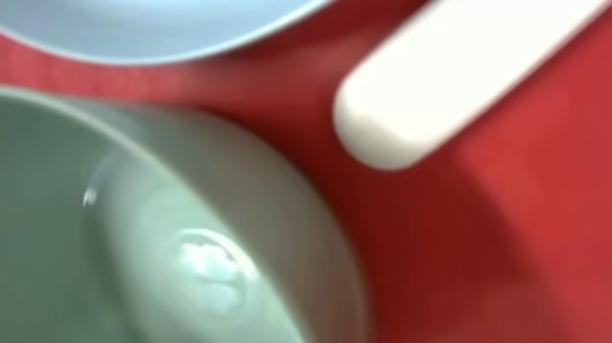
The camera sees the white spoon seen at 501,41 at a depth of 9 cm.
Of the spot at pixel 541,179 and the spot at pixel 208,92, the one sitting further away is the spot at pixel 208,92.
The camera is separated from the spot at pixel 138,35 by 12 cm.
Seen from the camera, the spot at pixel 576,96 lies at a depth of 9 cm.
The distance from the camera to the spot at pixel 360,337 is 12 cm.
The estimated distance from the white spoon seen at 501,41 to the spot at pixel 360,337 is 7 cm.
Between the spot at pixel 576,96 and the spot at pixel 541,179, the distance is 2 cm.
